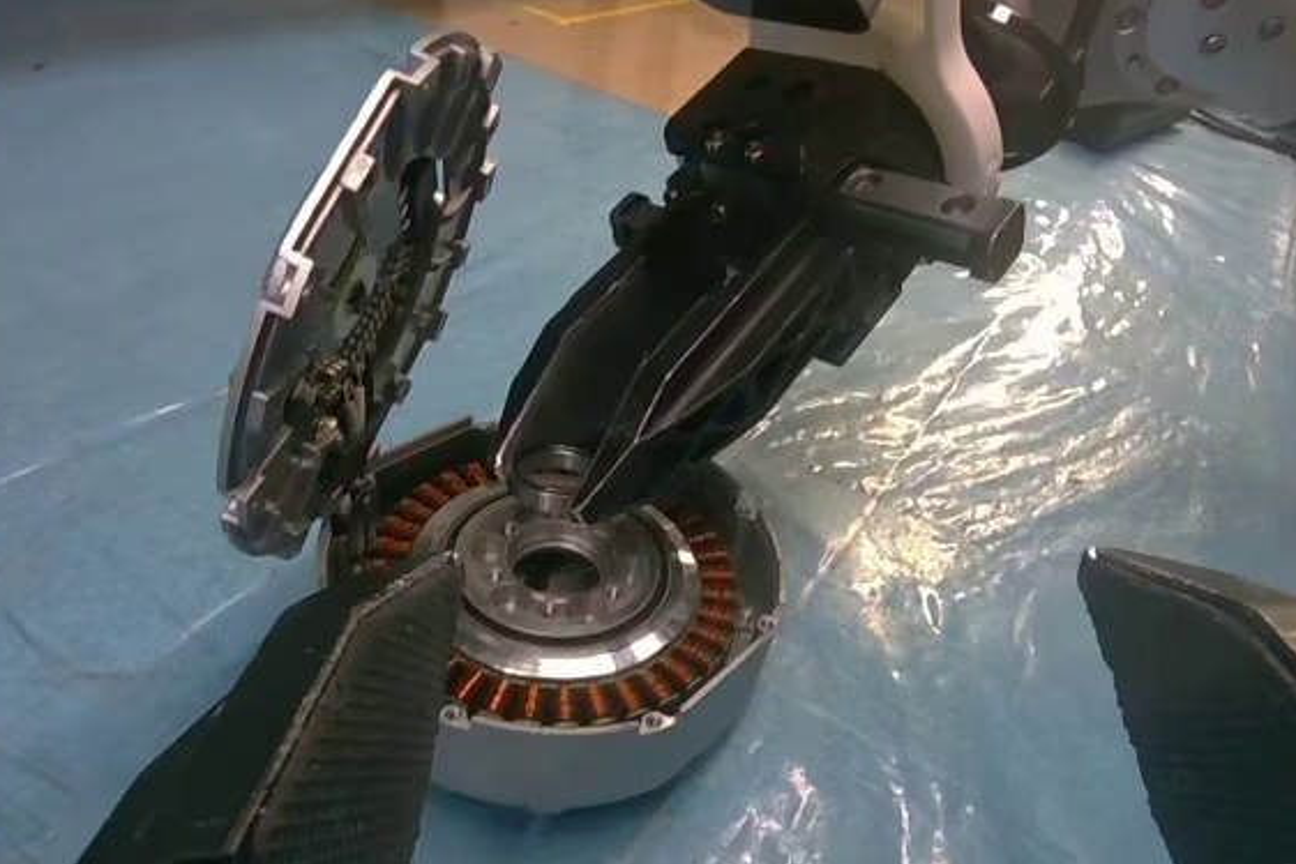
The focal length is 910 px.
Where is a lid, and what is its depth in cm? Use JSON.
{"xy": [372, 252], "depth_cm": 14.3}
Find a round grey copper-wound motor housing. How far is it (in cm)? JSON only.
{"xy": [607, 657], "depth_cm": 17.4}
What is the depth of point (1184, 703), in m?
0.083
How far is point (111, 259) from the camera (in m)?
0.305
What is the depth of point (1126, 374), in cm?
36.8
